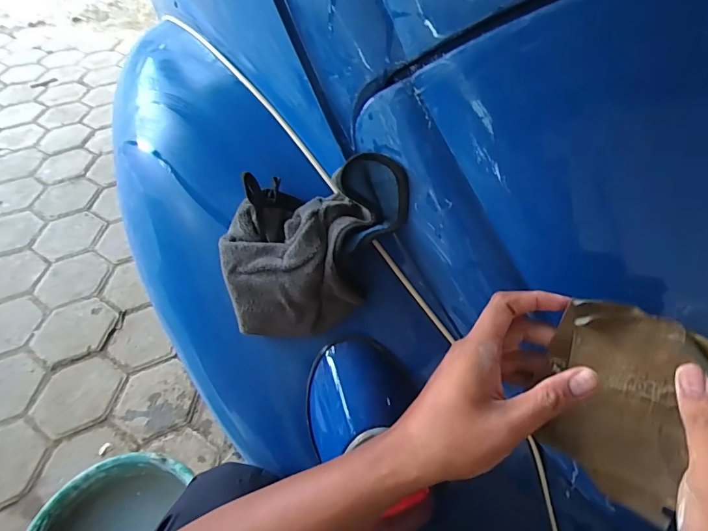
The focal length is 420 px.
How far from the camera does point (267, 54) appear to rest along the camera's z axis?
0.457 metres

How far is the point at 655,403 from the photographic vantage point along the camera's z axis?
0.304 m

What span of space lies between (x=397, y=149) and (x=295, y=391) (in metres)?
0.286

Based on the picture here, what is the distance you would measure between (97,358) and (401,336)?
1024 millimetres

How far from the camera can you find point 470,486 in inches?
18.67

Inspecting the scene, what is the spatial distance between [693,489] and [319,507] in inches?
10.26

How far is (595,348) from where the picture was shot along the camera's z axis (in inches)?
12.91

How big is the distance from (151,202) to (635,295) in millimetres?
557

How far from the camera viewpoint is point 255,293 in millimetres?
437

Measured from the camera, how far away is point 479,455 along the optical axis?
28.9cm

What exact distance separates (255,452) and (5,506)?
0.815 m

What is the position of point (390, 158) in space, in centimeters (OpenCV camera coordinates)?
(3.7, -10.4, 40.5)

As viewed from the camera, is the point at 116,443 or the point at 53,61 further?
the point at 53,61

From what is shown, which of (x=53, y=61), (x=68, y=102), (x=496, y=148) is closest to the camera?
(x=496, y=148)

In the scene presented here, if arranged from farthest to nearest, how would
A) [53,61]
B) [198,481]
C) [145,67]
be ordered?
[53,61] → [145,67] → [198,481]

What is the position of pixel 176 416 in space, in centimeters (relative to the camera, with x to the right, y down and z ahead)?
(-43.4, 37.5, 109.0)

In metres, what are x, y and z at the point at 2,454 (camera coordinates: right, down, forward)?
(-0.792, 0.430, 1.044)

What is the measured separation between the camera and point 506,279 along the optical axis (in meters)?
0.408

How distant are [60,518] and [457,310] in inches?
31.50

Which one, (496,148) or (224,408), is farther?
(224,408)

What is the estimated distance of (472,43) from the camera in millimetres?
349

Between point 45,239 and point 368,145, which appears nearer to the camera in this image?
point 368,145

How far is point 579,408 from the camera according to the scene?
0.333 m
